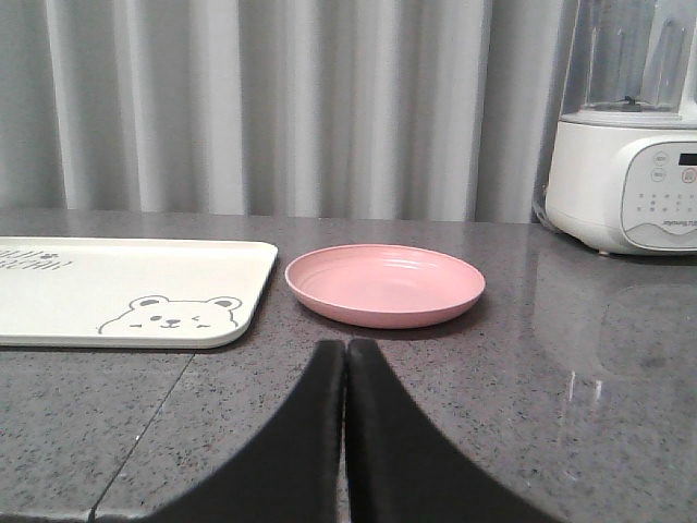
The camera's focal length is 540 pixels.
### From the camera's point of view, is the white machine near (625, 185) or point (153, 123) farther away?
point (153, 123)

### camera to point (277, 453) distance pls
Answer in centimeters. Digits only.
7.4

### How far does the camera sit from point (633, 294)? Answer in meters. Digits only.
0.576

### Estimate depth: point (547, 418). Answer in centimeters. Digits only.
35.6

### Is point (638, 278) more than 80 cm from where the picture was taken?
nope

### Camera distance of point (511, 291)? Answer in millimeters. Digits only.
576

